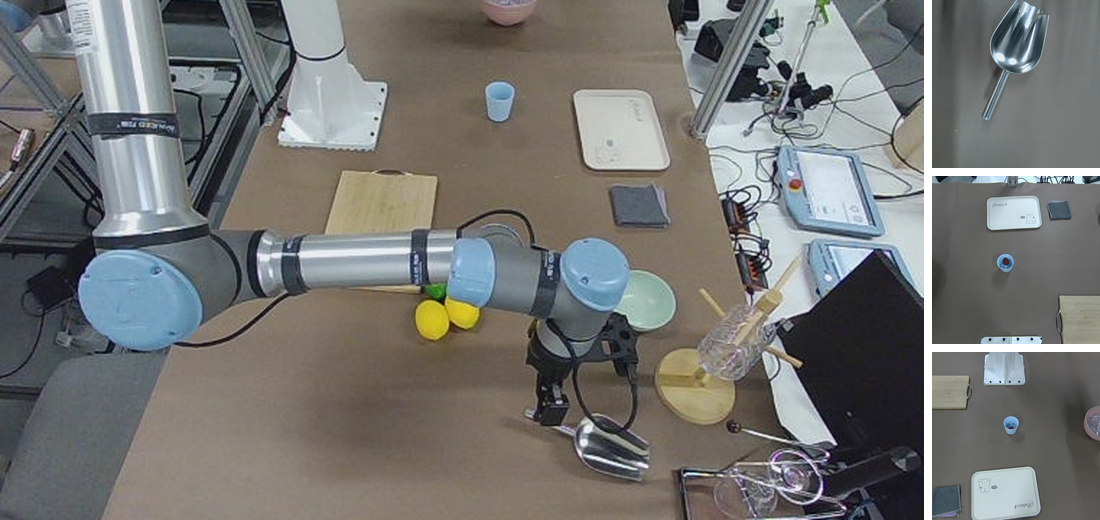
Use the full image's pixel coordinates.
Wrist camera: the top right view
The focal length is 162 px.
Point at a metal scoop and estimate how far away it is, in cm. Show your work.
Position in the image: (1019, 42)
Endpoints: (981, 116), (1036, 7)
Size in pixels = sqrt((1036 - 981)^2 + (116 - 7)^2) = 122 px
True size: about 23.0 cm
Distance from the camera = focal length * true size / size in pixels = 162 * 23.0 / 122 = 30.5 cm
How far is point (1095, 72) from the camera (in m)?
0.34
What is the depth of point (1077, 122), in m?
0.35
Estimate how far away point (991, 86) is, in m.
0.34
